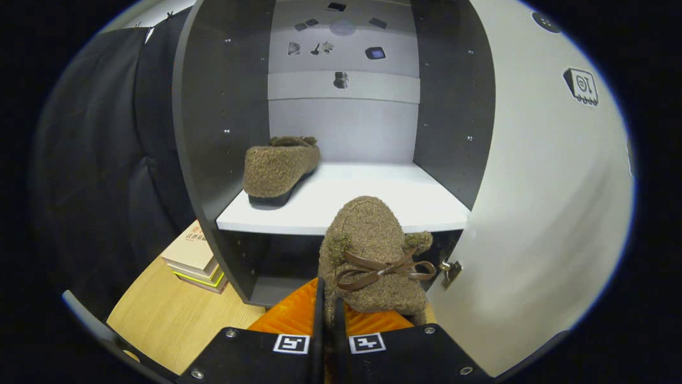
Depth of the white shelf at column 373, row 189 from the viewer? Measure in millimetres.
Estimated at 317 millimetres.
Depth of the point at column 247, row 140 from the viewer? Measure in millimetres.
Estimated at 313 millimetres.
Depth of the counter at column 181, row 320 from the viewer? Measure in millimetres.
Estimated at 280 millimetres.
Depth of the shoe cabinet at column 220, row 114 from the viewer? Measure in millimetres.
Estimated at 219 millimetres.
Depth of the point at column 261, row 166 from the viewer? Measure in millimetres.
Estimated at 227 millimetres.
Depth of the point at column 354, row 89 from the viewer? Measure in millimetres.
Estimated at 408 millimetres.
